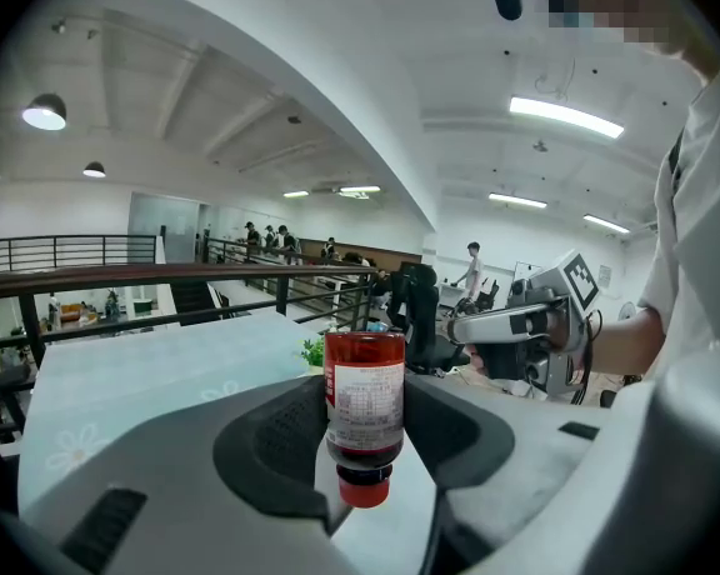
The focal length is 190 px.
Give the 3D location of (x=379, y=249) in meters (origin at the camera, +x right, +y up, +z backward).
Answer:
(0.547, 1.083, -5.281)

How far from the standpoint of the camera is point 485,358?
0.613 ft

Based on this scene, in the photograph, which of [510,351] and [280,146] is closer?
[510,351]

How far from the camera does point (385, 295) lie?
3.775 m

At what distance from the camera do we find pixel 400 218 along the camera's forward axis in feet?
16.411

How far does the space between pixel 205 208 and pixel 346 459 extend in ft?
21.173

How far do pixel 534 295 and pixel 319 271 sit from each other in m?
1.300

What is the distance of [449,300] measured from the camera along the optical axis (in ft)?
16.268

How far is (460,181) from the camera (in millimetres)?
3706

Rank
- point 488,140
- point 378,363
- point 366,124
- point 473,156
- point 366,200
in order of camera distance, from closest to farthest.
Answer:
point 378,363 < point 366,124 < point 488,140 < point 473,156 < point 366,200

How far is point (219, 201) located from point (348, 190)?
3.619m

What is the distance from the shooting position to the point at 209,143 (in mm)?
2980

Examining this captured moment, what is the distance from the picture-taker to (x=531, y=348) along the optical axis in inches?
6.75

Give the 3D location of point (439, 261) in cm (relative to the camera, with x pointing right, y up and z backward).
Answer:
(218.1, 70.5, -494.6)

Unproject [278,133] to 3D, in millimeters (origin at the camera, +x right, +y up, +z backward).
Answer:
(-1601, 2989, -2901)

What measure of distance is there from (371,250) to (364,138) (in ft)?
13.009

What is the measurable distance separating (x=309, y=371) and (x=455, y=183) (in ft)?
16.038

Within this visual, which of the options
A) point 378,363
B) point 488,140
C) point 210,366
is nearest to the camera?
point 378,363

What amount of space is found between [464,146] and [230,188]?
18.974 ft

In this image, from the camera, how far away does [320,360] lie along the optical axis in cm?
46.4

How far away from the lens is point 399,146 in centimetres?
196.8

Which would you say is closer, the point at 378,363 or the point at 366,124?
the point at 378,363

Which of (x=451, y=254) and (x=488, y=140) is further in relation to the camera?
(x=451, y=254)
